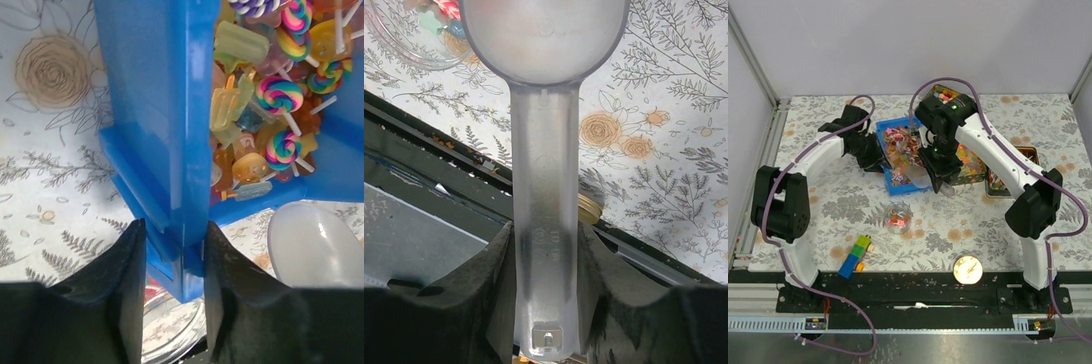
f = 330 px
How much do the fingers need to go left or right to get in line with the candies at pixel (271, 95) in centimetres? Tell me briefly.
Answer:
That's 5.3 centimetres to the right.
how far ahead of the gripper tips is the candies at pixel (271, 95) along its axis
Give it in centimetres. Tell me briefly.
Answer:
The candies at pixel (271, 95): 7.5 centimetres.
